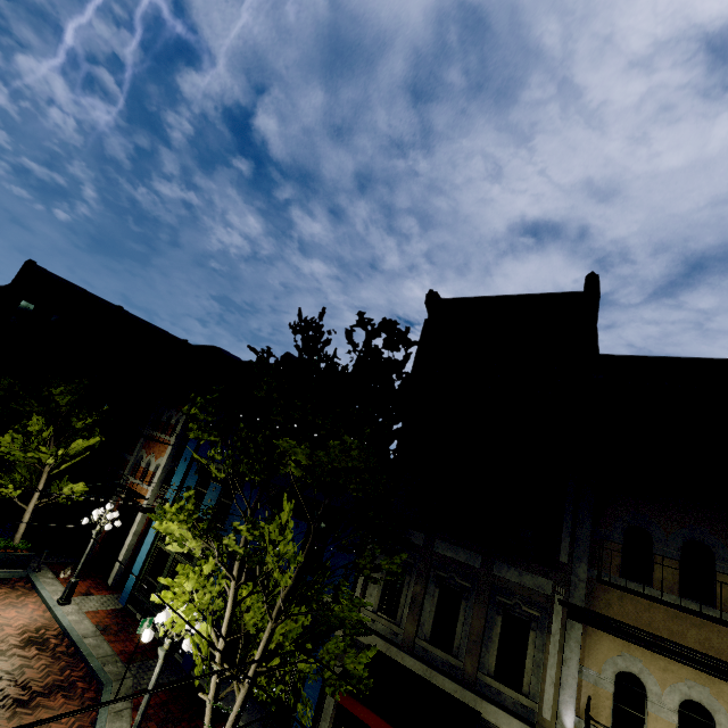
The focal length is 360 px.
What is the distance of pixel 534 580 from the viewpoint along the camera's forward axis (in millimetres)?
8578

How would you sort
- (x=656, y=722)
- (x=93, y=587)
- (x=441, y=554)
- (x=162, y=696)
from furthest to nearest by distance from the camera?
(x=93, y=587) > (x=162, y=696) > (x=441, y=554) > (x=656, y=722)

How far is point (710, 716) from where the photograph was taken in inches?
263

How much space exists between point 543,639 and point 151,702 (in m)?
10.9

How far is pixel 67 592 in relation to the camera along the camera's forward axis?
13.8 m

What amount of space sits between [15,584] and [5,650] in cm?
479

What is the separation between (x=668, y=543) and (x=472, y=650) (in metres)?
4.97

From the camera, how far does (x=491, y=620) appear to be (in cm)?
879

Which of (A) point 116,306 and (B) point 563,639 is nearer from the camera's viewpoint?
(B) point 563,639

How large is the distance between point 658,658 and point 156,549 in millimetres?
17170

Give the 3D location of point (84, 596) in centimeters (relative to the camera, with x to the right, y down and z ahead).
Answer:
(-1133, 944, 1477)

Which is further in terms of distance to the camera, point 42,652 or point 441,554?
point 42,652

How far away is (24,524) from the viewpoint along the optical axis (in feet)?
51.0

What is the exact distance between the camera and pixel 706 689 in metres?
6.71

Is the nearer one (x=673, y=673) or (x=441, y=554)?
(x=673, y=673)

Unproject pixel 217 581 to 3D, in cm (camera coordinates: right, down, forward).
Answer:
(-319, 476, 795)

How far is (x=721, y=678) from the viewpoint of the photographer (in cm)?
669

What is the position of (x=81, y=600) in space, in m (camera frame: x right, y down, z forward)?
(-11.21, 9.36, 14.44)

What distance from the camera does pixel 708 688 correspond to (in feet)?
22.0

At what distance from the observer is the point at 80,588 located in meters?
15.3

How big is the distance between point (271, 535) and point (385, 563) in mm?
2805

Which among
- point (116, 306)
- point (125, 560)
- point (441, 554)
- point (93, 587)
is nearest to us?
point (441, 554)

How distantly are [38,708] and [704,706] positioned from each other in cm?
1497
